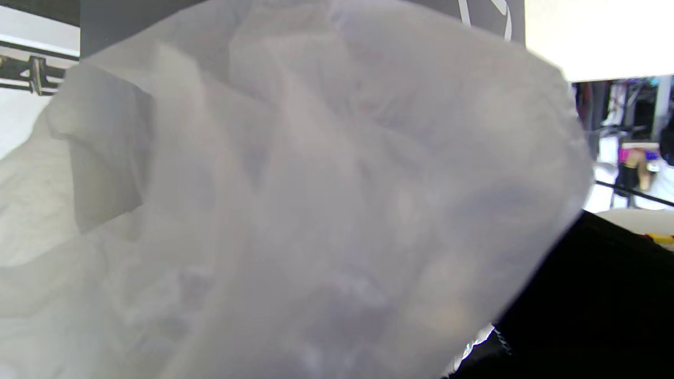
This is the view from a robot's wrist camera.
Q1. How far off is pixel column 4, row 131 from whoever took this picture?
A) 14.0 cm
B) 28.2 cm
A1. B) 28.2 cm

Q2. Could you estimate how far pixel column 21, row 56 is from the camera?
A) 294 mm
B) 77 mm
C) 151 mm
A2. A) 294 mm

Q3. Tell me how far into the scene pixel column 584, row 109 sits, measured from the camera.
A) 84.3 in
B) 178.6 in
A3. A) 84.3 in

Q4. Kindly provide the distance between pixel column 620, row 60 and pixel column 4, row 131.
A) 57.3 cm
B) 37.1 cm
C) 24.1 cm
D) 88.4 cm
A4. D) 88.4 cm

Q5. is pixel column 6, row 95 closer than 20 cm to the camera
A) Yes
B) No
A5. B) No

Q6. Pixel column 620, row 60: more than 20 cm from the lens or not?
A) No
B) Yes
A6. B) Yes

